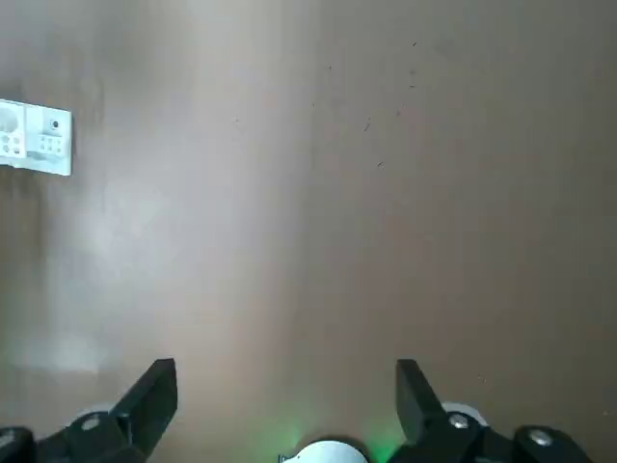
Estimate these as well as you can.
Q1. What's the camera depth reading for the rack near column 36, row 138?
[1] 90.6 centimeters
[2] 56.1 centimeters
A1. 2

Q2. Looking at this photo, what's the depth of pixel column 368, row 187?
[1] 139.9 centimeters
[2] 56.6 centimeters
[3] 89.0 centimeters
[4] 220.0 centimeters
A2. 2

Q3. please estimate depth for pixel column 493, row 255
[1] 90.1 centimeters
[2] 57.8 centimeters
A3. 2

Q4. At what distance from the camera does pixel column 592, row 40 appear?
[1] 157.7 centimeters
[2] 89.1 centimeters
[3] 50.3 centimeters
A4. 3

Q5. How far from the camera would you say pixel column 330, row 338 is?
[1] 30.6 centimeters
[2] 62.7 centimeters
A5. 2

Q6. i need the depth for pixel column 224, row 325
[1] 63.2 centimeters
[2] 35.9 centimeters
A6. 1

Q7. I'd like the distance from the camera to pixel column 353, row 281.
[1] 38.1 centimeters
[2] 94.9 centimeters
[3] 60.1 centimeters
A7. 3

